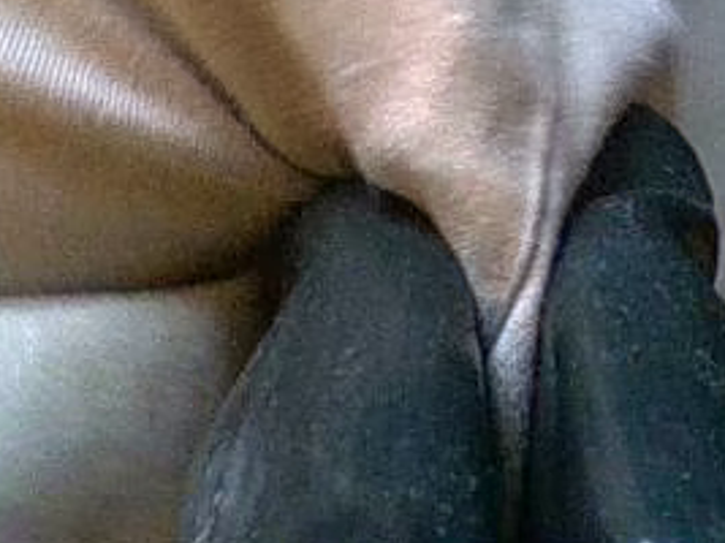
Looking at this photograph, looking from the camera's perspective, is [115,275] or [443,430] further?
[115,275]

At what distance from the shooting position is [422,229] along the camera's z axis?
7.4 cm

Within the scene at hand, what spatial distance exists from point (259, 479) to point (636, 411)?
0.021 m

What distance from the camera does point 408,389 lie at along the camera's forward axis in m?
0.062

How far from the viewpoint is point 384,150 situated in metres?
0.072

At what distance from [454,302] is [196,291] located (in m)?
0.026

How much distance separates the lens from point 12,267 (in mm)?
82

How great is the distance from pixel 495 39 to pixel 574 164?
0.010 m

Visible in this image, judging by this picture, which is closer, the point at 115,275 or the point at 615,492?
the point at 615,492

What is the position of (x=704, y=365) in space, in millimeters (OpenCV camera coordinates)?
(20, 5, 63)

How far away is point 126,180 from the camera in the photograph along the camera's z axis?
0.079 m

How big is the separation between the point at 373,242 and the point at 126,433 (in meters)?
0.024

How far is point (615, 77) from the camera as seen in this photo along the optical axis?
0.257 ft

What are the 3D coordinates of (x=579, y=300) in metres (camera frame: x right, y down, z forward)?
(0.014, 0.002, 0.068)

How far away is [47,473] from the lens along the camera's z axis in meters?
0.077

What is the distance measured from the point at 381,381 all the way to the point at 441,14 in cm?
2.5

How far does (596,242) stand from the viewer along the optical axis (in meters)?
0.070

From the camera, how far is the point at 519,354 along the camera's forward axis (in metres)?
0.071

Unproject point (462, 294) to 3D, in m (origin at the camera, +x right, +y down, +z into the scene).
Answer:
(0.006, 0.001, 0.070)
